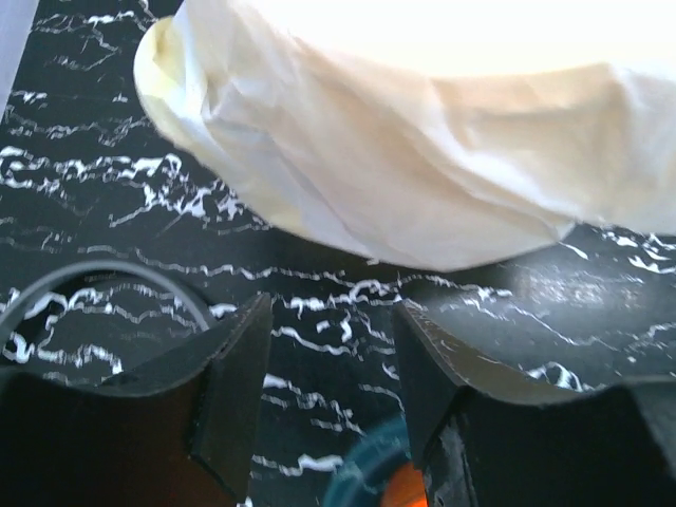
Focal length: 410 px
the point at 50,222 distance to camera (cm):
40
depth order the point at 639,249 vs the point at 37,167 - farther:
point at 37,167
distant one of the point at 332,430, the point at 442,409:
point at 332,430
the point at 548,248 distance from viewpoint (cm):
34
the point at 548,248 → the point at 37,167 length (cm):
50
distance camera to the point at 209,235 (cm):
38
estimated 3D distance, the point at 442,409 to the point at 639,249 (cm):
33
